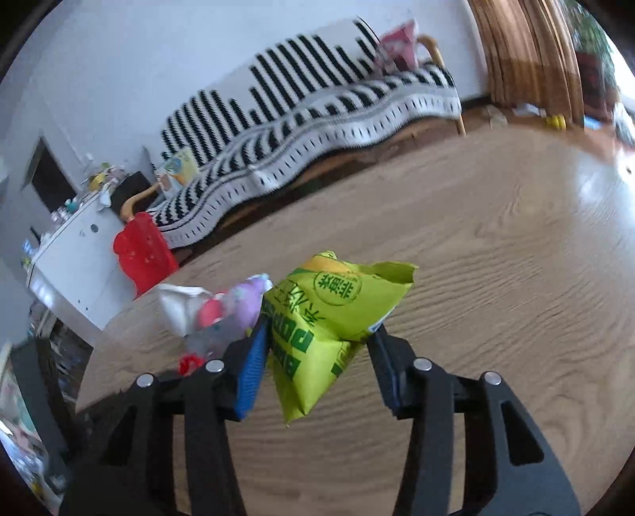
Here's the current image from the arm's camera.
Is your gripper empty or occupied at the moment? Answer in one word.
Occupied
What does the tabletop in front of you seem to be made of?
Wood
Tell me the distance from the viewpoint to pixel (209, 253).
About 0.395 m
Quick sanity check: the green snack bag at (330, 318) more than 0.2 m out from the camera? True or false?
False
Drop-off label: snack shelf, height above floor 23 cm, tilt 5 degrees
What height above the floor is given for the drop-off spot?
23 cm
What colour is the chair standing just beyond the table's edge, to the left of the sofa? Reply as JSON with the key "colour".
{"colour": "red"}
